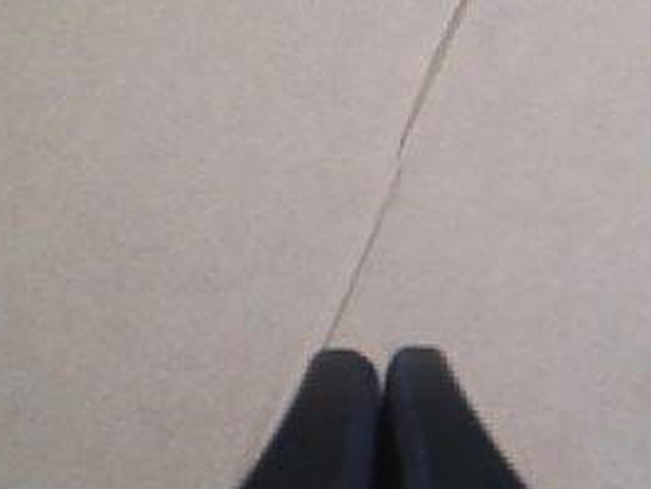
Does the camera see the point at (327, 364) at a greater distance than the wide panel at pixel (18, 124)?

Nope

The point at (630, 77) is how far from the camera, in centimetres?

31.2

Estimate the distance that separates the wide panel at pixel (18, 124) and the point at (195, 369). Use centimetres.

7.6

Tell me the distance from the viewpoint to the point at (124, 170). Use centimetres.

30.3

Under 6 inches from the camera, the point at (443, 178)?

Nope

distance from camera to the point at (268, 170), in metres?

0.304

